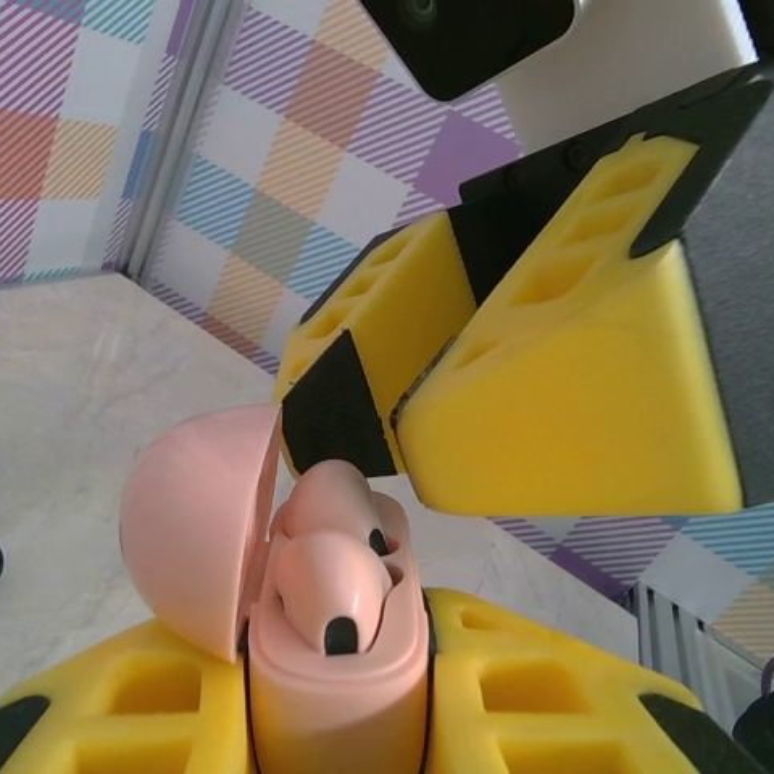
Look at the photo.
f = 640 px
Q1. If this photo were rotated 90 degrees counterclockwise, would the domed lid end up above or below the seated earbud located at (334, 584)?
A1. Below.

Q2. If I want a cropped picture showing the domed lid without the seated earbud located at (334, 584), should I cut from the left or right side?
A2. Right.

